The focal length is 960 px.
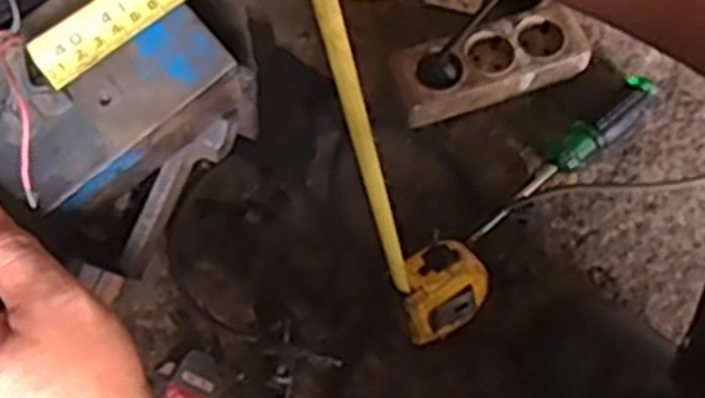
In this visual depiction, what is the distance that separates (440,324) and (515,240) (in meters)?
0.103

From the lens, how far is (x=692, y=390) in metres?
0.618

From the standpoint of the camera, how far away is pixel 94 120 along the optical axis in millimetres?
418

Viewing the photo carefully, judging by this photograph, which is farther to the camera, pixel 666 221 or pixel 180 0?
pixel 666 221

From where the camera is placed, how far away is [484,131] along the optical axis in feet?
2.651

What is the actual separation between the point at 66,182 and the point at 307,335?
0.368 metres

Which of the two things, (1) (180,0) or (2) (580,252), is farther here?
(2) (580,252)

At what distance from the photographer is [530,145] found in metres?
0.809

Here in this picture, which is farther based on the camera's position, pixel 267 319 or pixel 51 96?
pixel 267 319

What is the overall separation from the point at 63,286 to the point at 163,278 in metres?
0.399

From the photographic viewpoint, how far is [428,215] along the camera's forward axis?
30.89 inches

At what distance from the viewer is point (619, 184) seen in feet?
2.600

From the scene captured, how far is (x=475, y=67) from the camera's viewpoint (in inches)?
30.85

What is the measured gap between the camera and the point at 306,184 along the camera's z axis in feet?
2.554

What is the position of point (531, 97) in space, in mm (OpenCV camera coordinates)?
(149, -85, 814)

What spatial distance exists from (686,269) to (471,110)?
0.209m

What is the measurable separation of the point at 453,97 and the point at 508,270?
0.467 feet

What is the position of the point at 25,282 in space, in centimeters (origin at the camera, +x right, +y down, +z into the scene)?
(-12.4, 3.2, 36.0)

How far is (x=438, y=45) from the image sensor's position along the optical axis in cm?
77.4

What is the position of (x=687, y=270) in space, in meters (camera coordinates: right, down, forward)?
(0.264, 0.056, 0.779)

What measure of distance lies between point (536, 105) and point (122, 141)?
0.477m
